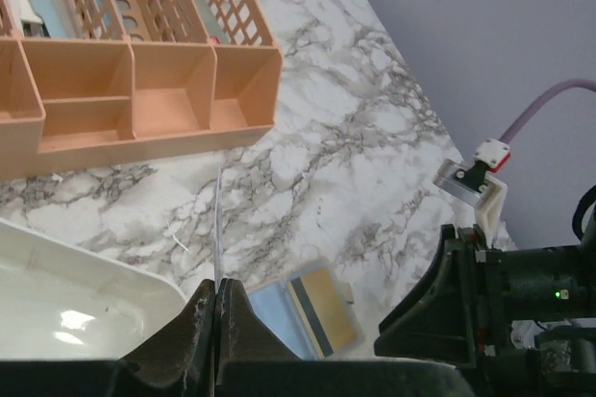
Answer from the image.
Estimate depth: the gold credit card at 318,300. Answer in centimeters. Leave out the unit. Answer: 43.8
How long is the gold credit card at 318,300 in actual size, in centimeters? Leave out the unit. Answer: 8.4
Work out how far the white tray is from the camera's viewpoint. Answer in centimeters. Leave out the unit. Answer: 30.6
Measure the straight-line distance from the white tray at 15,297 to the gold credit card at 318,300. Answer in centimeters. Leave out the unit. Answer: 28.2
